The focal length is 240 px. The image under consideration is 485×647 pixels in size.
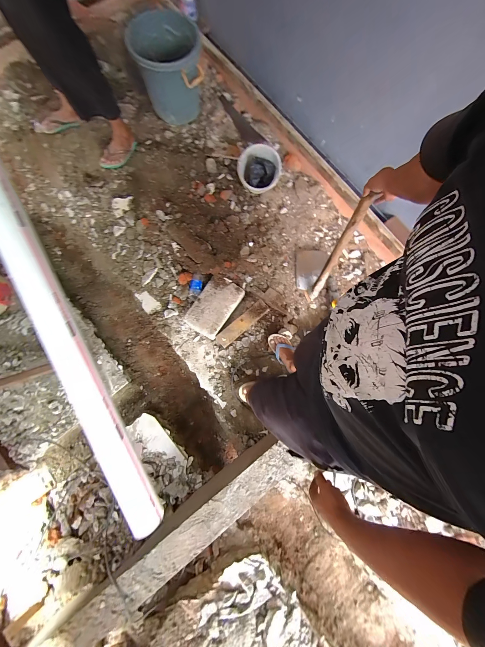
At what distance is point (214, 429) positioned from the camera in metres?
1.484

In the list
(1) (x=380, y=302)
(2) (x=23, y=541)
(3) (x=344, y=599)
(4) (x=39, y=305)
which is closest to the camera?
(1) (x=380, y=302)

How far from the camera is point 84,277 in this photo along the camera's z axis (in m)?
1.611

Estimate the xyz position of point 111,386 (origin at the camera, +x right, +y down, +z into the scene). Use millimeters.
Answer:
(-706, 339, 1308)

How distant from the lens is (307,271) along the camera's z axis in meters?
1.483

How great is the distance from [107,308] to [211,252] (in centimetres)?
78.6

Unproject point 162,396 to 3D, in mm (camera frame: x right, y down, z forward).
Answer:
(-488, 448, 1478)

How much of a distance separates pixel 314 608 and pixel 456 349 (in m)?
1.836

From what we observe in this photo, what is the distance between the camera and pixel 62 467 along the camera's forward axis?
1.378 meters

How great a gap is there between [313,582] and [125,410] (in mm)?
1419

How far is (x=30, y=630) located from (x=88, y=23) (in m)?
3.214

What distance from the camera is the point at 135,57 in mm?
1292

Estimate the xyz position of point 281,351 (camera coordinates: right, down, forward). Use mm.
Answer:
(208, 148, 1281)

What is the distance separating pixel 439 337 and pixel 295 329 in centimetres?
120.9

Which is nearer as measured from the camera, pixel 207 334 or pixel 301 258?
pixel 207 334

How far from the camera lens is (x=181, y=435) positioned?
54.98 inches

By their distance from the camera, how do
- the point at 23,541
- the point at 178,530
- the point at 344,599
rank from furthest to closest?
the point at 344,599 > the point at 23,541 > the point at 178,530

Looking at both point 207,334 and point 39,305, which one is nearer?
point 39,305

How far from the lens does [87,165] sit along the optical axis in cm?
134.5

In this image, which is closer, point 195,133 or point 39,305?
point 39,305

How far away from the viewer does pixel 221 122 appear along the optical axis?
161.2 cm

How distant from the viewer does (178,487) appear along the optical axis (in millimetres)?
1201

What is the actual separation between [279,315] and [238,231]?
0.559m
